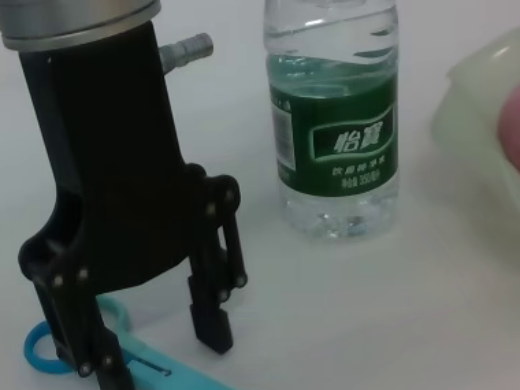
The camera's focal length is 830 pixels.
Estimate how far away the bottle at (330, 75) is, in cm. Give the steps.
Real size ≈ 5.7 cm
Edge pixels: (268, 75), (397, 75)
Apparent size = 397 − 268 = 129 px
Distance = focal length × real size / apparent size = 830 × 5.7 / 129 = 36.7 cm
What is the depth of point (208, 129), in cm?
53.3
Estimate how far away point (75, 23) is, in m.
0.258
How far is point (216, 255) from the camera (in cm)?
33.0
